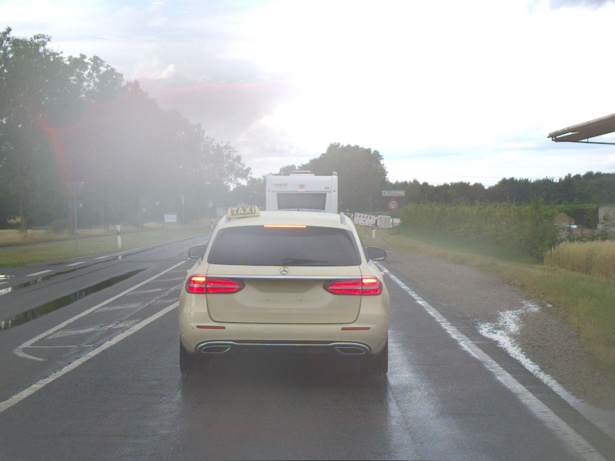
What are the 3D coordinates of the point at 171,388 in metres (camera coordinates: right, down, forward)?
(-1.10, 1.27, 10.64)

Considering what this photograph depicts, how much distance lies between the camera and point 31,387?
1104 centimetres

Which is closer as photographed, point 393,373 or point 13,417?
point 13,417

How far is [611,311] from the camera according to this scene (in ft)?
55.8

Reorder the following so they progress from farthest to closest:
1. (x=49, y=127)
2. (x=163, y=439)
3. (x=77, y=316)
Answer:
1. (x=49, y=127)
2. (x=77, y=316)
3. (x=163, y=439)

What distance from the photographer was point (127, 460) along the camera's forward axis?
26.0 ft

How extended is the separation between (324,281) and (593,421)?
244 cm

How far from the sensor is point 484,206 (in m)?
62.3

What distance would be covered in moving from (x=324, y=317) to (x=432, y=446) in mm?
2409

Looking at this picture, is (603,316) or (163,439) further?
(603,316)

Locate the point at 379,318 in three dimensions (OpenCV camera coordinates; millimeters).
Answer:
(582, 706, 10645)

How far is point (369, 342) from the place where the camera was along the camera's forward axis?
10.6m

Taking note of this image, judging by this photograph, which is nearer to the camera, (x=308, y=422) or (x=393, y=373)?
(x=308, y=422)

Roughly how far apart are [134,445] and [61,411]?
156 cm

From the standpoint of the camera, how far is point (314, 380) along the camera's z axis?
1075cm

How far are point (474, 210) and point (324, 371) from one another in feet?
182

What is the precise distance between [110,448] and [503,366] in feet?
16.9

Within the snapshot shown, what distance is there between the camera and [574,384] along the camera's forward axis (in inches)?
451

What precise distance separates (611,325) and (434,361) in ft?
11.6

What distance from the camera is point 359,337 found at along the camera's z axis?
1059 centimetres

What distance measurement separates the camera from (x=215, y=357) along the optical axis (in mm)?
10643

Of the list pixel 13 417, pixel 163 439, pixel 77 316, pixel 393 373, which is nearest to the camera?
pixel 163 439

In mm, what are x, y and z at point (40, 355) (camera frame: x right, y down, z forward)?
(-2739, 1276, 13542)
